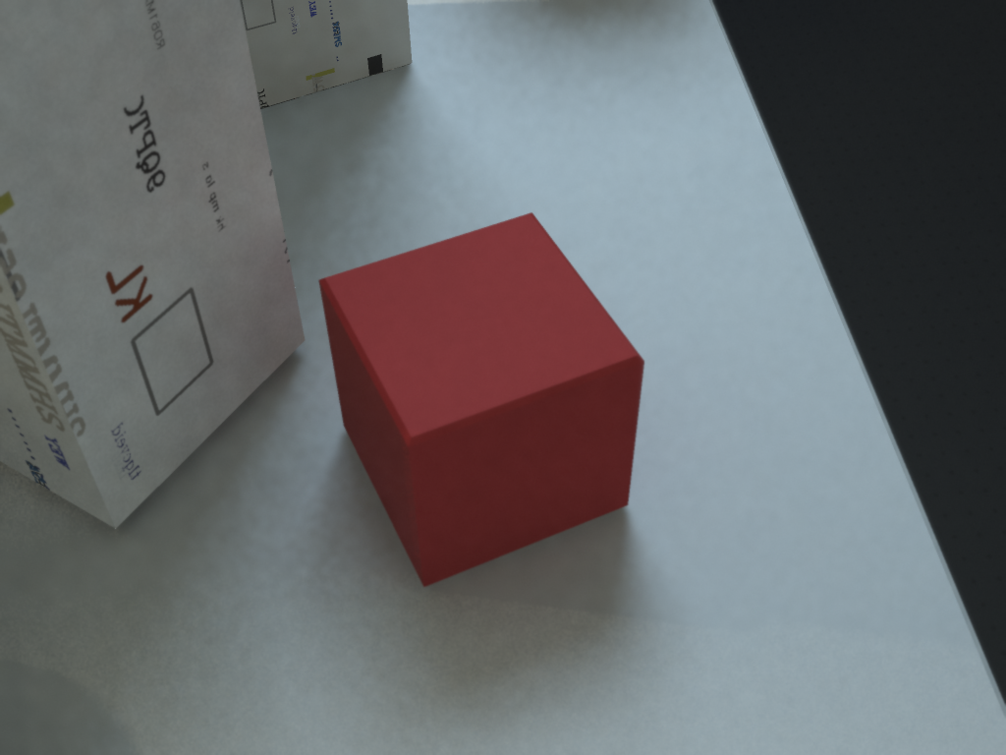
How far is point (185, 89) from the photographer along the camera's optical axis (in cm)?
21.5

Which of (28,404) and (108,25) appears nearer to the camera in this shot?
(108,25)

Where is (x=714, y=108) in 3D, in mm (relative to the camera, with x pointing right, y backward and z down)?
(63, -352, -80)

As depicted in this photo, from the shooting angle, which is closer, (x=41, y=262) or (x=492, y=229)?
(x=41, y=262)

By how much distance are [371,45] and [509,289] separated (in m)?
0.15

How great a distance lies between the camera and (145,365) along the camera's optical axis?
236mm

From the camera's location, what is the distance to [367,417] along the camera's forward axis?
236mm

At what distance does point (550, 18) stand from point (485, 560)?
211 mm

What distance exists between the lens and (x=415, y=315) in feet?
0.75

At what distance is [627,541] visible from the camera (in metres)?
0.25

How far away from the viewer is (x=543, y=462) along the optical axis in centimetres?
22.9

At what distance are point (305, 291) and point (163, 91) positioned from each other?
9.6cm

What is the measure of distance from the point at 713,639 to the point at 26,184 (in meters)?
0.15

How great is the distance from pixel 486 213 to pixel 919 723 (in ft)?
0.55

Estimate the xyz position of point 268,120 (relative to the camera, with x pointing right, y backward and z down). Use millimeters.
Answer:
(-69, -351, -76)

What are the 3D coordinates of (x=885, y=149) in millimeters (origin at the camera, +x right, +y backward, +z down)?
(487, -1508, -289)

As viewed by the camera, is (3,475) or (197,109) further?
(3,475)

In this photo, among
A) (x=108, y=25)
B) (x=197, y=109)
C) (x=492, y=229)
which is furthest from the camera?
(x=492, y=229)

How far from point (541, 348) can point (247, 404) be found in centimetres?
8.7

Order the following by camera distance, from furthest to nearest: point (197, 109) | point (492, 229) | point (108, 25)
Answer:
point (492, 229) → point (197, 109) → point (108, 25)

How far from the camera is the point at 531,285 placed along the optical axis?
23.3 cm

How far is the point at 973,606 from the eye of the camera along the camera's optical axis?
3.482 ft

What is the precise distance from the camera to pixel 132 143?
209mm
